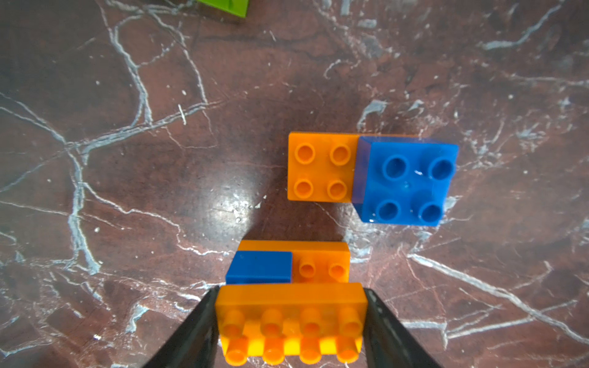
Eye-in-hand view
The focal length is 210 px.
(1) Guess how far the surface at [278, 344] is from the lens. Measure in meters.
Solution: approx. 0.084 meters
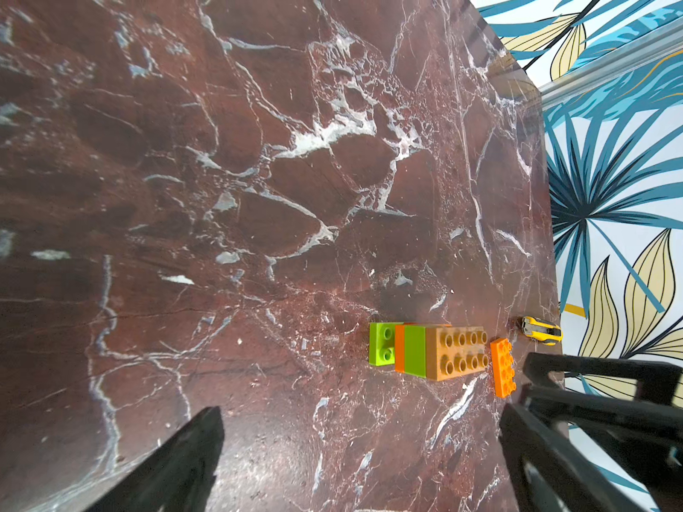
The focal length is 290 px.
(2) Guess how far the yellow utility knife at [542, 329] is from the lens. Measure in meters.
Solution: approx. 0.434 meters
